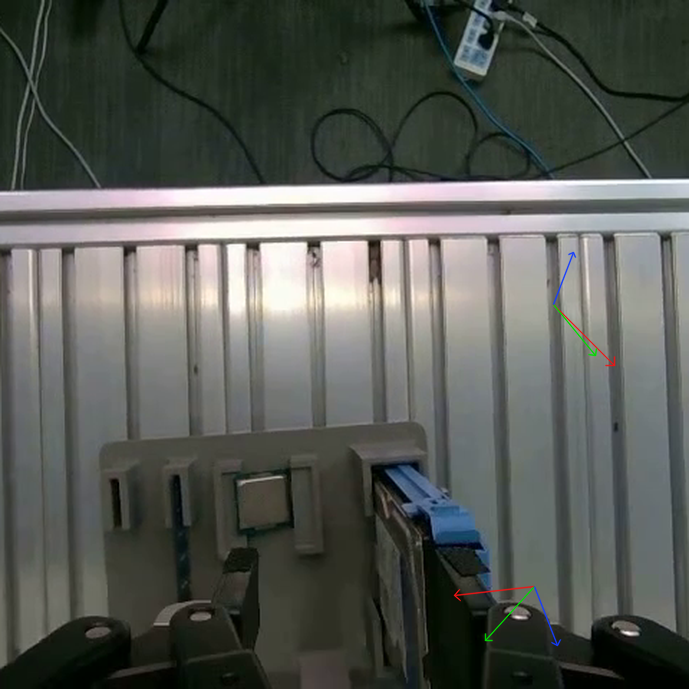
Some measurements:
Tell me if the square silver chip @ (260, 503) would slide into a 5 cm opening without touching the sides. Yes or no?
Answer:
Yes.
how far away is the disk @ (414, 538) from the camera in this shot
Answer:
Roughly 22.7 cm from the viewpoint.
